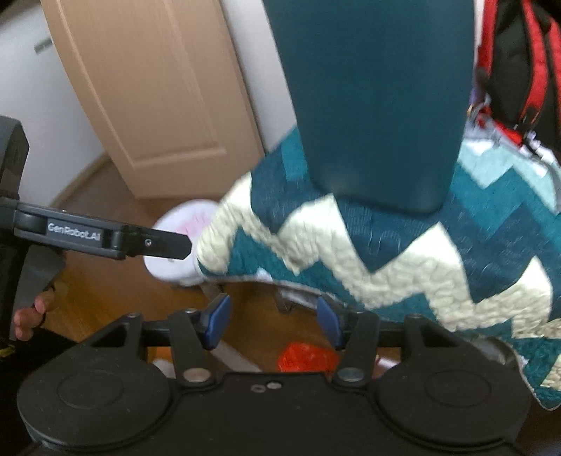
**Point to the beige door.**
[147, 94]

